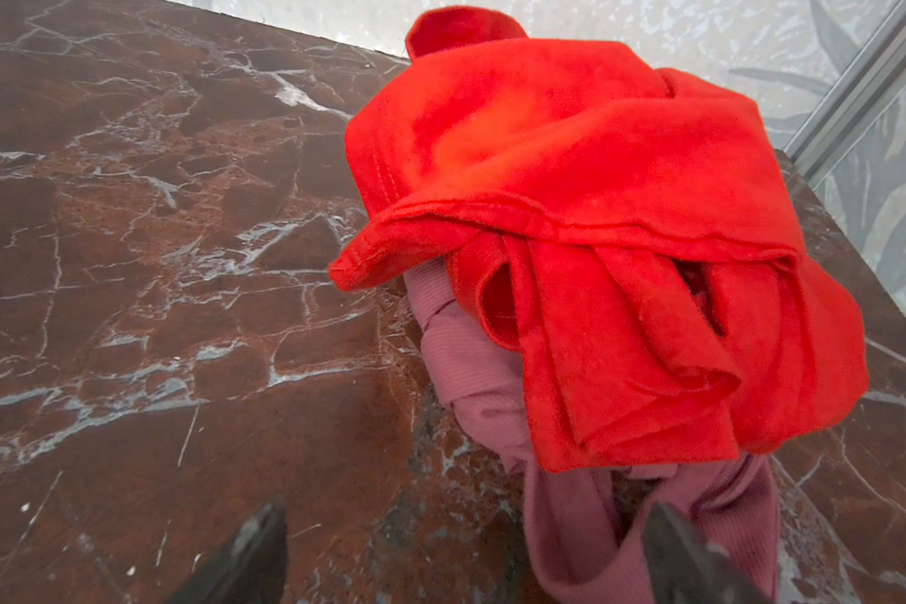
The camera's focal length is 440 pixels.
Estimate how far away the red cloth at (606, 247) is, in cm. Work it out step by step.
True size ≈ 17.9 cm
Opposite edges: (407, 71), (813, 430)
Size in the image = √((813 - 407)² + (430 - 71)²) = 542 px
Distance from the camera = focal length × true size / size in the image = 440 × 17.9 / 542 = 14.5 cm
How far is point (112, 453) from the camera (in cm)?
15.2
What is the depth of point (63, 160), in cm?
23.7
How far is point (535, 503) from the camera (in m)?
0.149
